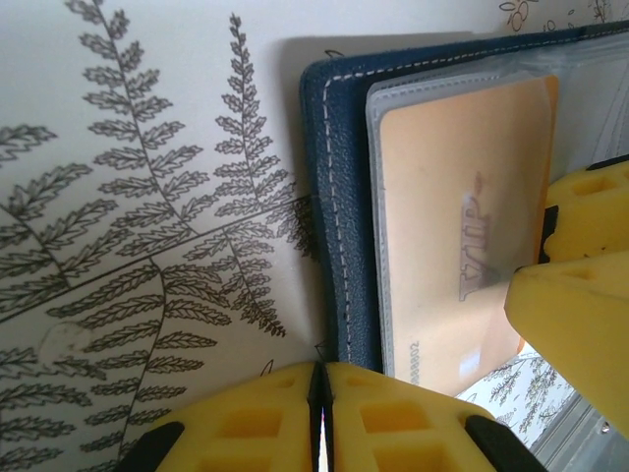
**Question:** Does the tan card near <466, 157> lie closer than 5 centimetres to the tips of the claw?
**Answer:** No.

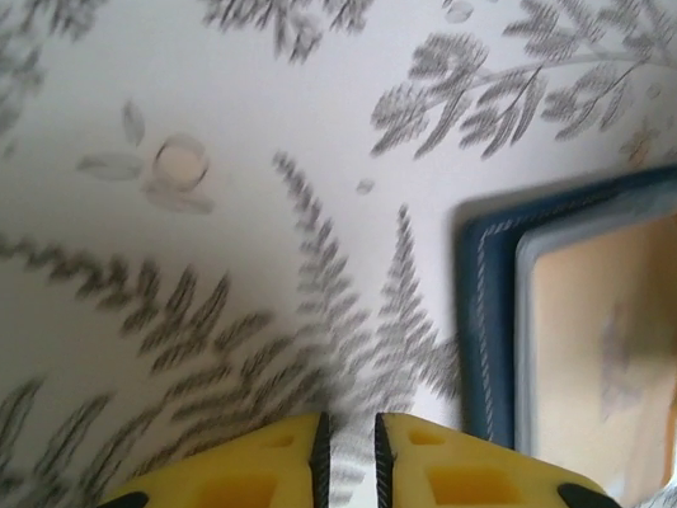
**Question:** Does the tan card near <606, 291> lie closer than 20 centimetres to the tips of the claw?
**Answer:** Yes.

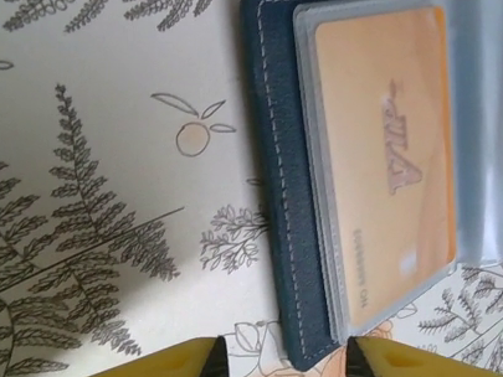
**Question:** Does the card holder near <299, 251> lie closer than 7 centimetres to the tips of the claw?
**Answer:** Yes.

